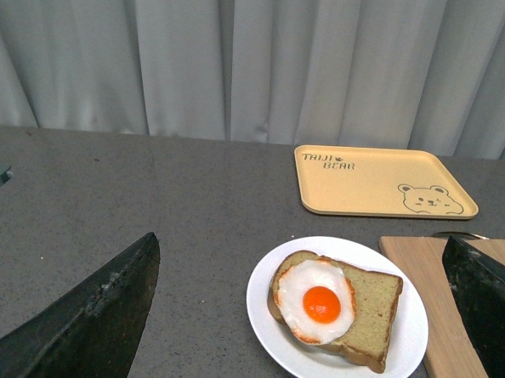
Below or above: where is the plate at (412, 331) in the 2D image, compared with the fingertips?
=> below
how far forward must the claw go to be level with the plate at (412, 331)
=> 15.2 centimeters
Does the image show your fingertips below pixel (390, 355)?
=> no
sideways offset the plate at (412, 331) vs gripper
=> 14.5 centimeters right
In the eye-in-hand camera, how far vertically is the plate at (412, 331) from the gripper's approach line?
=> 24.9 centimeters down
